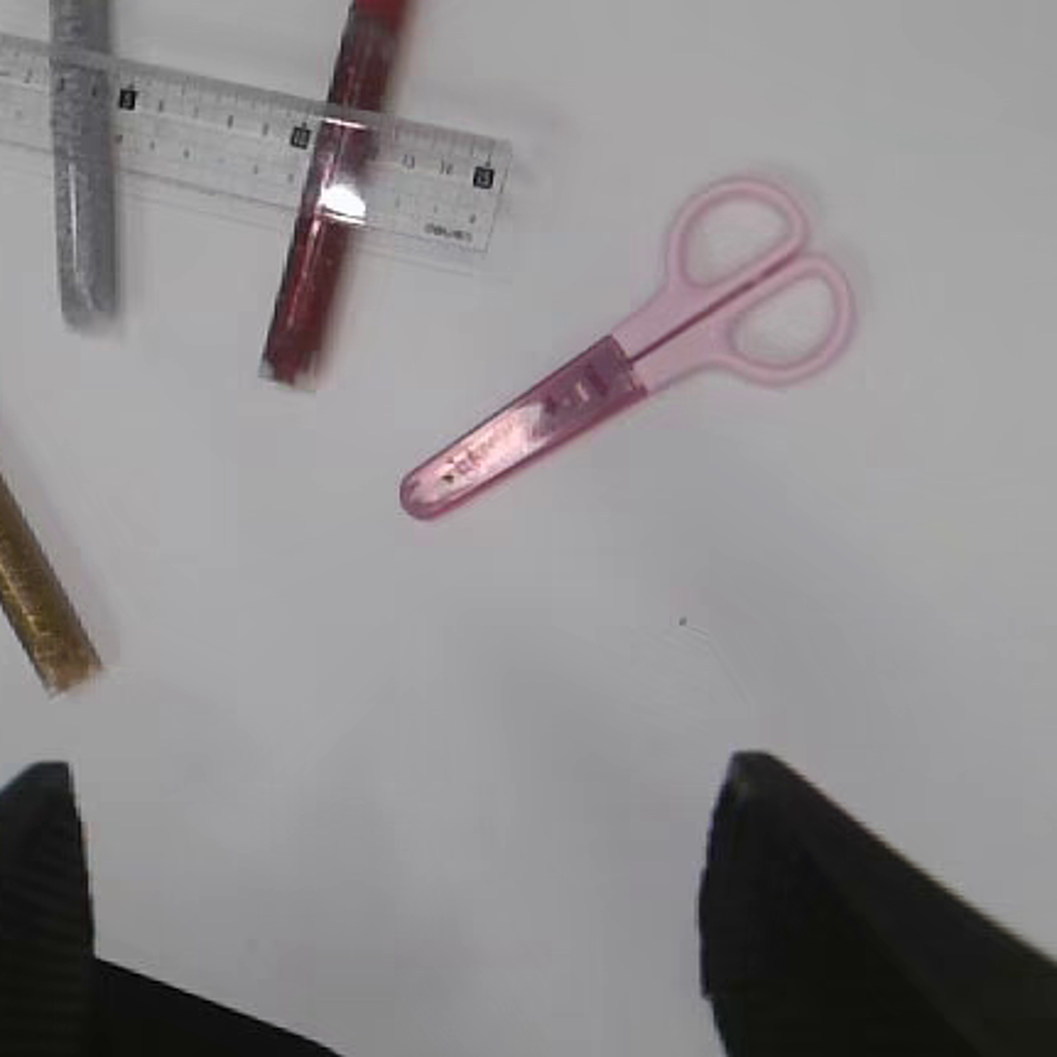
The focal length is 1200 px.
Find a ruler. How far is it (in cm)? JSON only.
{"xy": [207, 133], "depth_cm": 32.1}
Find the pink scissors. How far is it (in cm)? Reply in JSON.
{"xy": [680, 334], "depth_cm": 30.5}
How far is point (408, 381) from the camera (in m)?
0.32
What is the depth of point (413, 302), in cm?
32.3
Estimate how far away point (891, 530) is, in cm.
29.7
